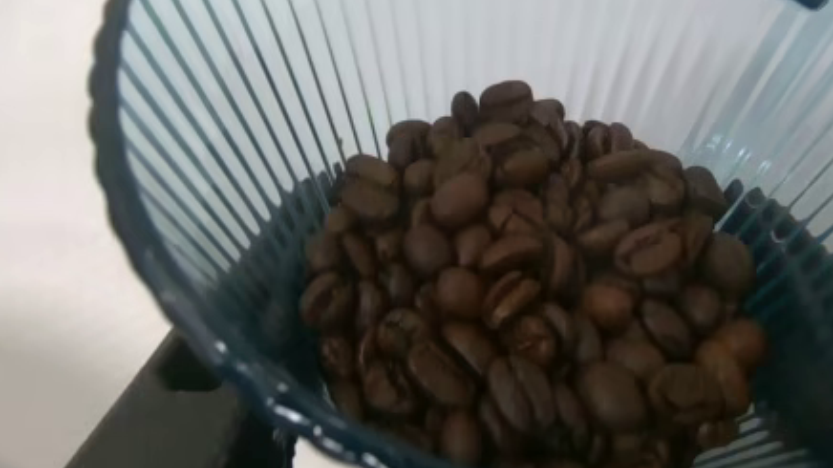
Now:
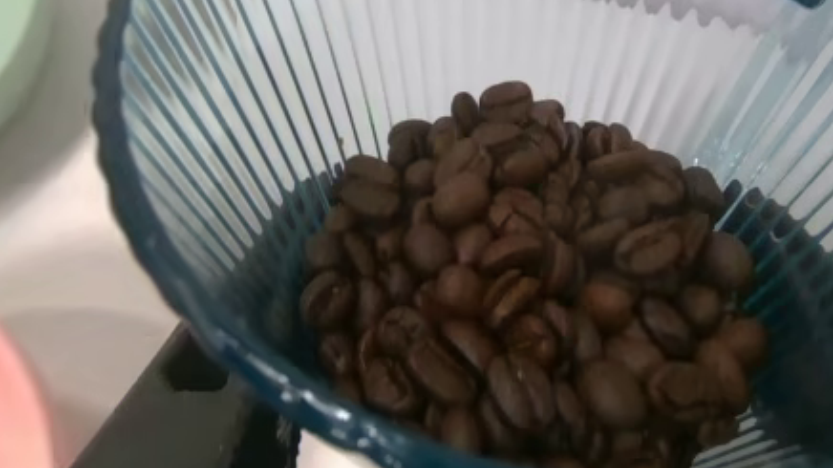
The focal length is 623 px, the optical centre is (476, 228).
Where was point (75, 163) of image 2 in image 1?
out of view
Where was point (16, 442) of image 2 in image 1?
out of view
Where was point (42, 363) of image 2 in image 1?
out of view
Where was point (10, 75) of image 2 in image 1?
out of view
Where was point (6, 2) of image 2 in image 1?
out of view
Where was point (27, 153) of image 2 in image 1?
out of view
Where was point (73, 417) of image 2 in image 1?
out of view
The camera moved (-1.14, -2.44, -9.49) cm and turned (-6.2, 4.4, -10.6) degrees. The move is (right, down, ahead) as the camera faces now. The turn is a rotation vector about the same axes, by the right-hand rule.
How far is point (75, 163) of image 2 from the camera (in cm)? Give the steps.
Match in image 1: out of view, so can't triangulate
Estimated depth ≈ 24.5 cm
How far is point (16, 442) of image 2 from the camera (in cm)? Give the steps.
Match in image 1: out of view, so can't triangulate
Estimated depth ≈ 18.0 cm
